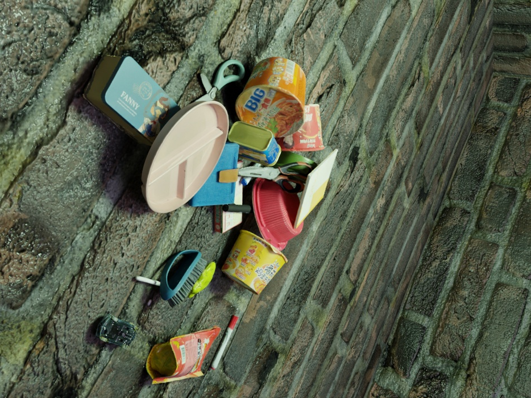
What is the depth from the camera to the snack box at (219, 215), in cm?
118.4
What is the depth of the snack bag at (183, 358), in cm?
118.3
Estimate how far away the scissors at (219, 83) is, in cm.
108.8
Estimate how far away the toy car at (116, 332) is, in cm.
98.5
